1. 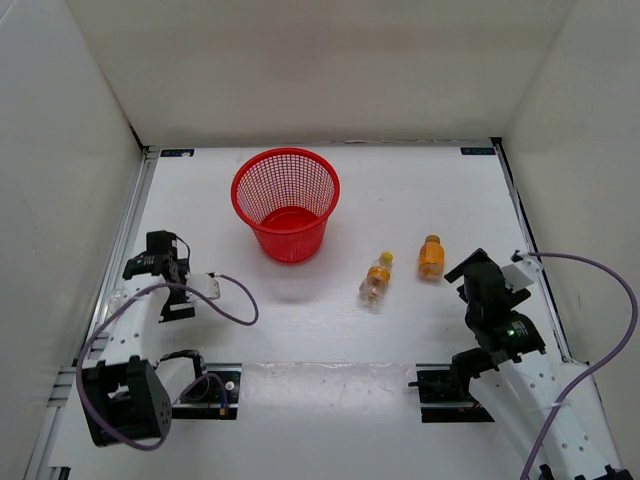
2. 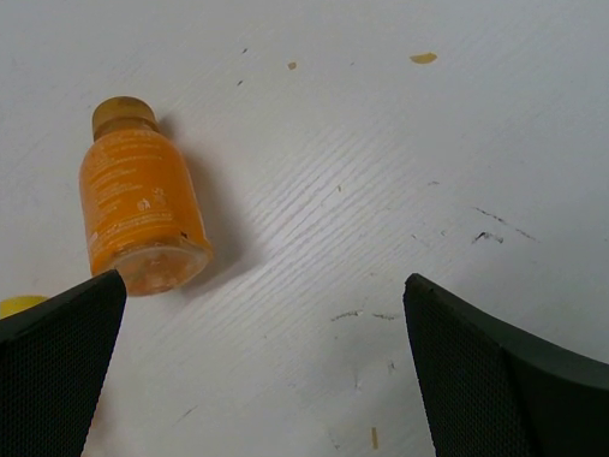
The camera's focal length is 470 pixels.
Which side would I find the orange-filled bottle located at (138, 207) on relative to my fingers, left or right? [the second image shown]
left
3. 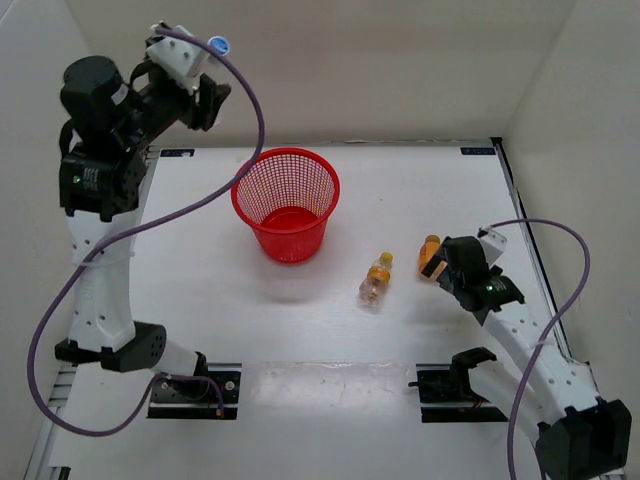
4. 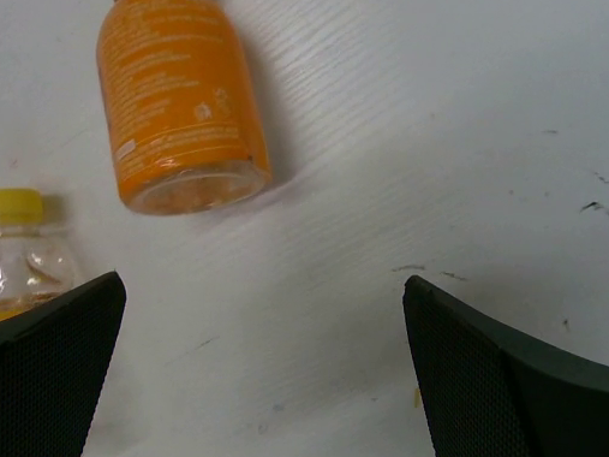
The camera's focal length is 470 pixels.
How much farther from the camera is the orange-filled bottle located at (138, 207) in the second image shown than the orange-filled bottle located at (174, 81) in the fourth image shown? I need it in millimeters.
62 mm
